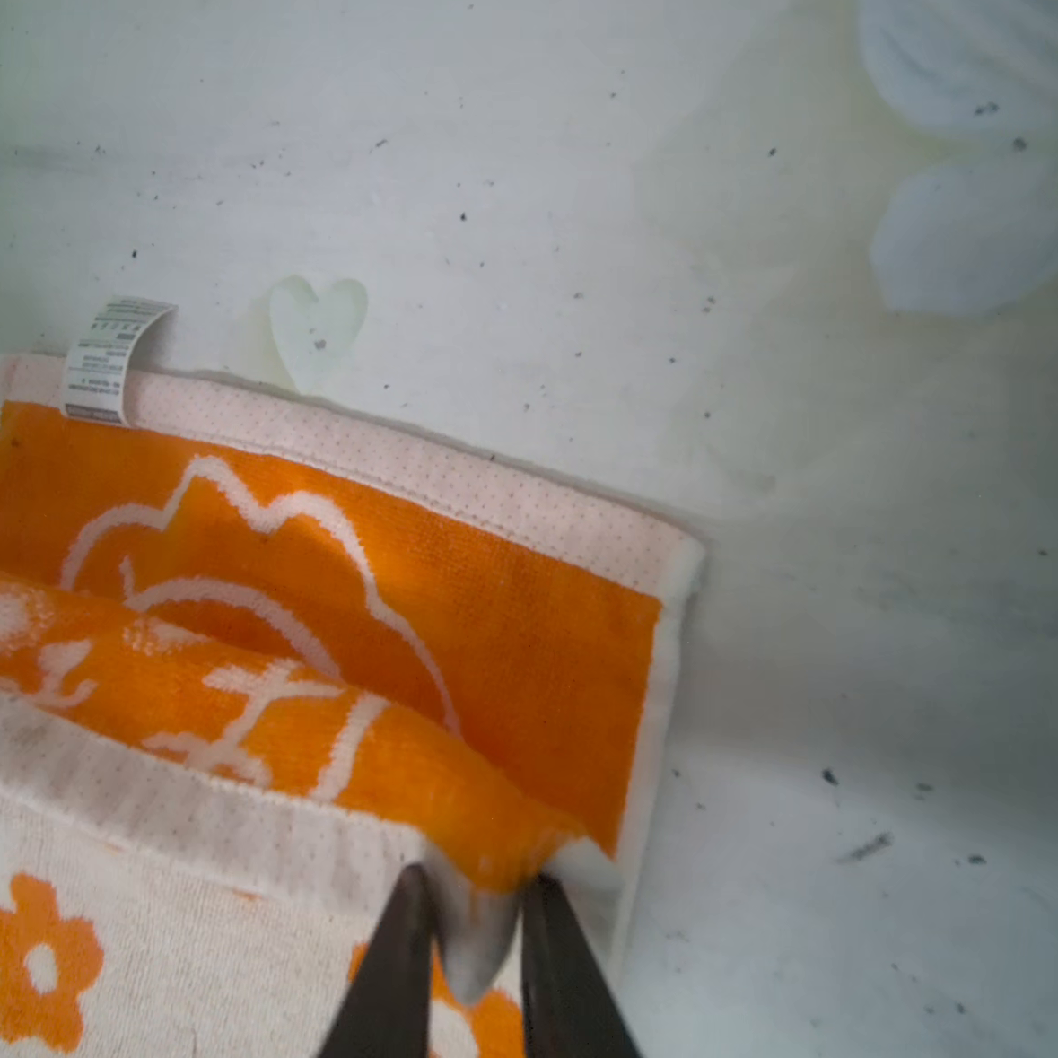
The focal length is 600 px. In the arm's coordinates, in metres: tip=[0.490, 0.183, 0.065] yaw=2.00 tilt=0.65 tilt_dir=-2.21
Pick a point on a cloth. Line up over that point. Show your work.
Cloth: at (285, 581)
Where the gripper would land: (468, 896)
Error right in the image ≈ -0.071 m
Error up in the image ≈ 0.050 m
Image right, in the arm's axes = (cos(yaw), sin(yaw)) = (cos(2.00), sin(2.00)) = (-0.416, 0.909)
Image up, in the arm's axes = (-sin(yaw), cos(yaw)) = (-0.909, -0.416)
Move = error right * image right + error up * image up = -0.071 * (-0.416, 0.909) + 0.050 * (-0.909, -0.416) = (-0.016, -0.085) m
Goal = tip + move = (0.490, 0.183) + (-0.016, -0.085) = (0.474, 0.098) m
Distance to move = sqrt((-0.016)^2 + (-0.085)^2) = 0.086 m
Lined up already (within 0.02 m)? 0.086 >= 0.02, so no
